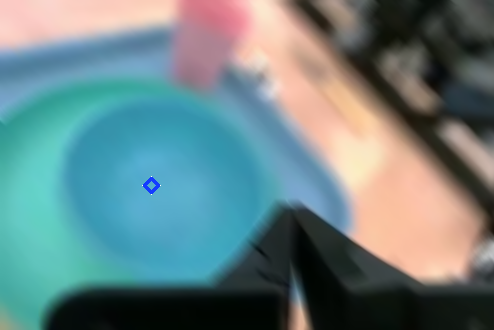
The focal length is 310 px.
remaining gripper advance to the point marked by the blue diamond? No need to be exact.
6 in
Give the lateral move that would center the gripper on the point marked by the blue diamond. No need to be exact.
Left: 4 in
